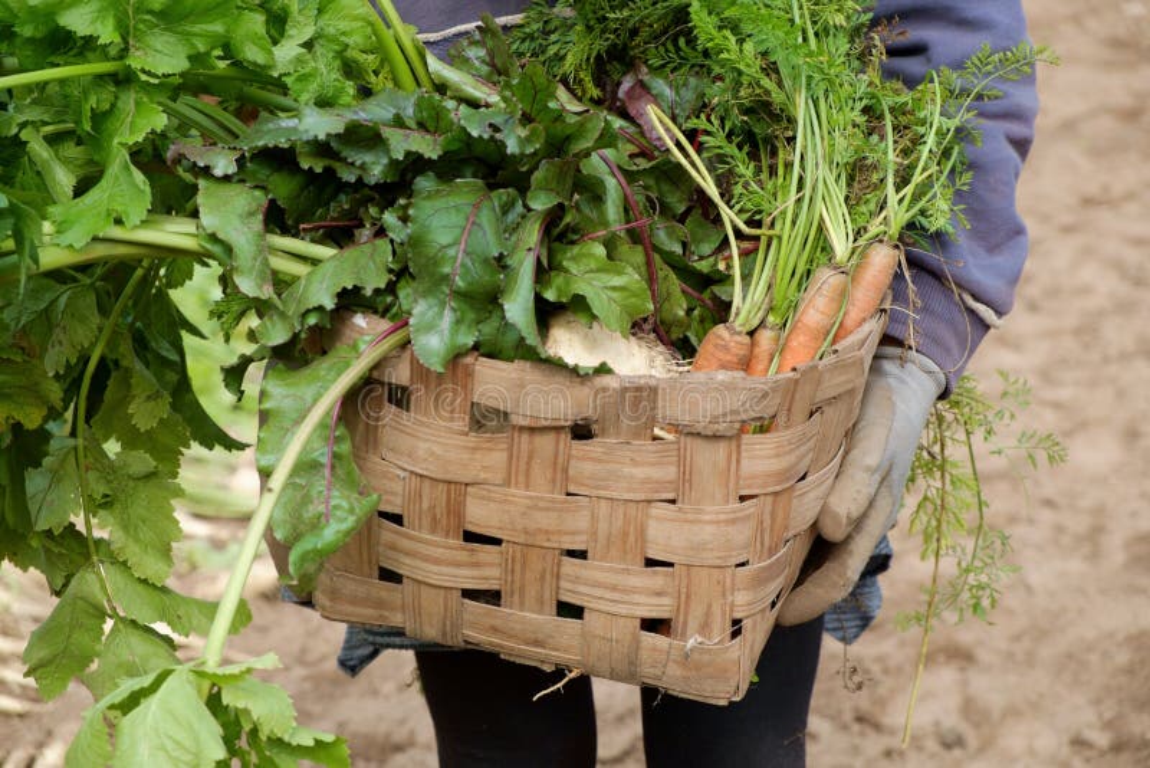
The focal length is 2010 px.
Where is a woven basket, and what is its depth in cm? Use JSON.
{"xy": [590, 509], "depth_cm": 120.0}
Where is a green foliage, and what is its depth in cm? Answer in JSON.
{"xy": [966, 504], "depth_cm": 156.5}
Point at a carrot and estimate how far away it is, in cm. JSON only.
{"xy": [814, 318], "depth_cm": 130.2}
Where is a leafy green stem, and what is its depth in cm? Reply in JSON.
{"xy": [82, 426], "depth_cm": 133.4}
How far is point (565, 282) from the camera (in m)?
1.225
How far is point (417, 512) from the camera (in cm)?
122.4
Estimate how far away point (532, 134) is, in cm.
121.7
